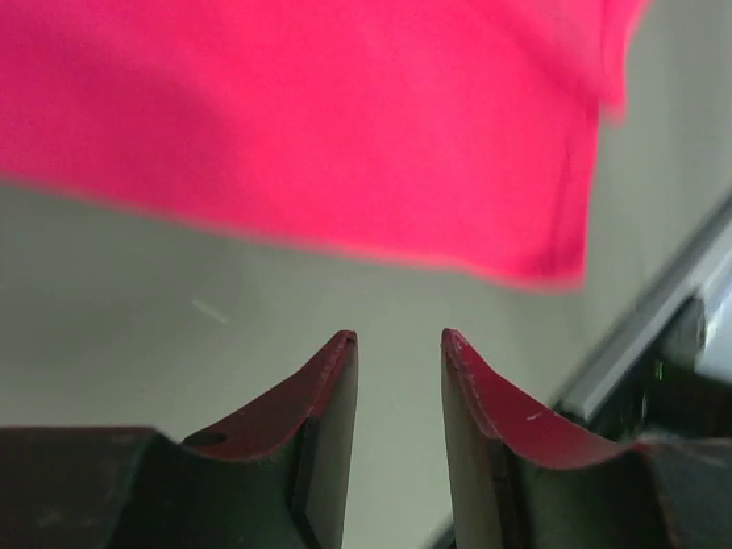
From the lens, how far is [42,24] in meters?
0.130

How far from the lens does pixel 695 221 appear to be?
425 millimetres

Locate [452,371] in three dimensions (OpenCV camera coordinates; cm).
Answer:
(2.0, 2.2, 11.6)

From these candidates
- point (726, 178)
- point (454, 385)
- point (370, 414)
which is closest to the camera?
point (454, 385)

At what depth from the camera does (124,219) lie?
0.513ft

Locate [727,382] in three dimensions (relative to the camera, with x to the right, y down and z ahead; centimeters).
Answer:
(27.4, 8.2, 37.1)

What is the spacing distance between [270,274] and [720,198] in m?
0.447

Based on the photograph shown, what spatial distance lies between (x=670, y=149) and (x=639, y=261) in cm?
8.5

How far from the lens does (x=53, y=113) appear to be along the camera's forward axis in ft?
0.443

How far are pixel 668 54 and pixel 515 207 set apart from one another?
18.3 centimetres

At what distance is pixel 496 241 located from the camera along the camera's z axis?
0.856 ft

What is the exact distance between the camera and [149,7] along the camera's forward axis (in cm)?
14.3

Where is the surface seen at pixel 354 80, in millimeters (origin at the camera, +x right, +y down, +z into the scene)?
(-4, -71, 190)

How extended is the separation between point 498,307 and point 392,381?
0.077 metres

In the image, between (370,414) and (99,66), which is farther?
(370,414)

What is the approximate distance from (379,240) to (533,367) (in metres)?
0.156

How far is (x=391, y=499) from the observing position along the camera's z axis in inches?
10.20

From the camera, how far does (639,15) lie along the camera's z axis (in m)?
0.298

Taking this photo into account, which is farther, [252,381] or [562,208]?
[562,208]

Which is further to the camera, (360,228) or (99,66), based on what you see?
(360,228)

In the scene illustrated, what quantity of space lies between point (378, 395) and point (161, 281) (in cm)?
11.3

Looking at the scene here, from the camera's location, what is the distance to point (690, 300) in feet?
1.416

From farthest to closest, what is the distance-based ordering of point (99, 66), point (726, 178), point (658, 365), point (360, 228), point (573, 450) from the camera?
point (726, 178), point (658, 365), point (360, 228), point (99, 66), point (573, 450)
